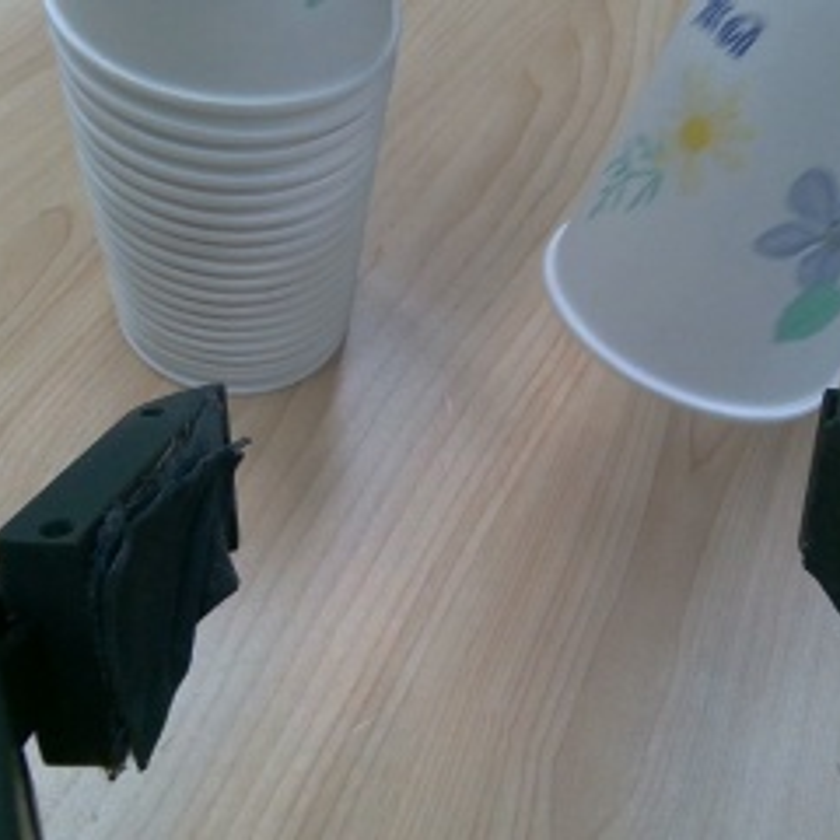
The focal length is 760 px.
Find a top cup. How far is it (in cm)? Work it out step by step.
Position in the image: (194, 54)
Edges: (82, 57), (390, 57)
Span in the image = 390 - 82 = 308 px
Real span ~ 6.0 cm
Distance = focal length * real span / span in the image = 760 * 6.0 / 308 = 14.8 cm
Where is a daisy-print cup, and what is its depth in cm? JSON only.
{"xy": [792, 159], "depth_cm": 12.2}
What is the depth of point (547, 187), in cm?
30.3
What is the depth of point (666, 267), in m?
0.141
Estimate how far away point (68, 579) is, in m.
0.068
